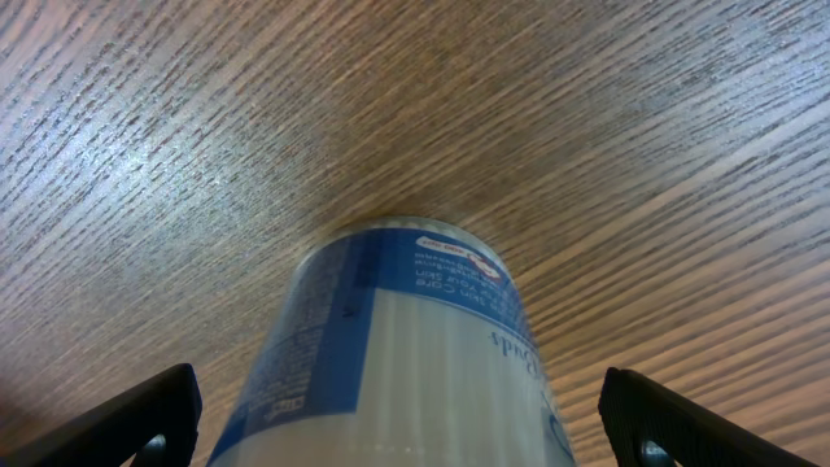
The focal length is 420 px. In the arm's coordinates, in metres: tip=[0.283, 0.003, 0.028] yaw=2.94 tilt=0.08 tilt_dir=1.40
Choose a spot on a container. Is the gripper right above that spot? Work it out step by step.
Container: pixel (398, 382)
Going straight down, the gripper lands at: (411, 278)
Gap right in the image ≈ -0.001 m
Gap up in the image ≈ 0.021 m (as if seen from straight overhead; perspective puts the point's pixel below the landing spot)
Image right, in the arm's axes = (cos(yaw), sin(yaw)) = (cos(2.94), sin(2.94)) = (-0.980, 0.200)
Image up, in the arm's axes = (-sin(yaw), cos(yaw)) = (-0.200, -0.980)
Move = gap right × image right + gap up × image up = -0.001 × (-0.980, 0.200) + 0.021 × (-0.200, -0.980) = (-0.003, -0.021) m
Goal = tip + move = (0.283, 0.003) + (-0.003, -0.021) = (0.280, -0.018) m
Distance to move = √((-0.003)² + (-0.021)²) = 0.021 m
Lined up (within 0.02 m)? 0.021 ≥ 0.02, so no
